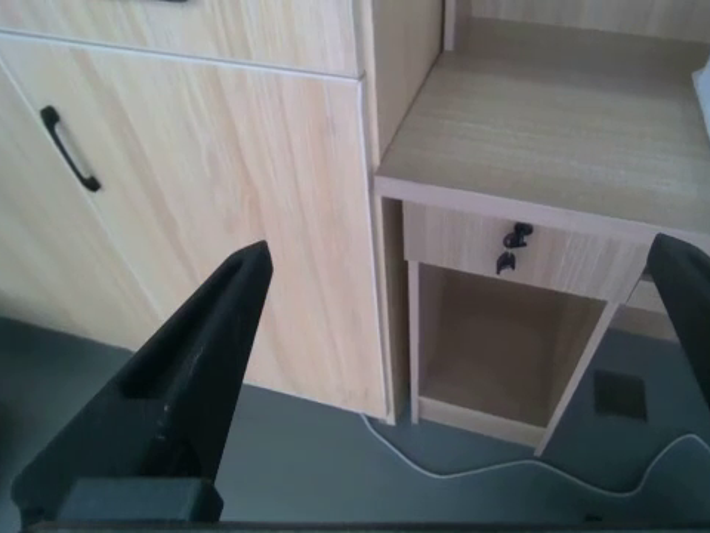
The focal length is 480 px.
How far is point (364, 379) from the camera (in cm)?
83.1
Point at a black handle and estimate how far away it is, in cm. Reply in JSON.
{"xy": [49, 113], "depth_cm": 54.1}
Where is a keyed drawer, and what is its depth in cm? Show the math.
Position in the image: (582, 264)
Opposite edges: (404, 227), (639, 274)
Apparent size = √((639 - 404)² + (274 - 227)²) = 240 px
Real size ≈ 26.8 cm
Distance from the camera = focal length × real size / apparent size = 480 × 26.8 / 240 = 53.6 cm
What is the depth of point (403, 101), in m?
0.552
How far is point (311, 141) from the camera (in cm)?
49.4
